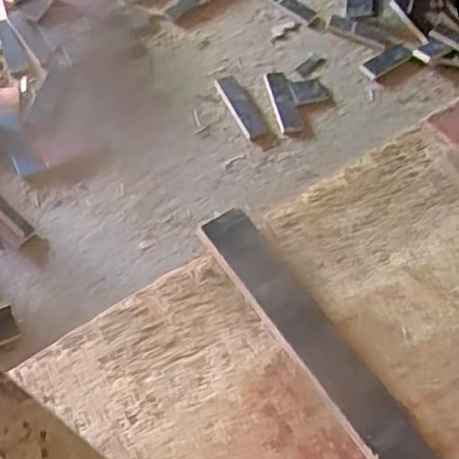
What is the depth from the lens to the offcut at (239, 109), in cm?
148.6
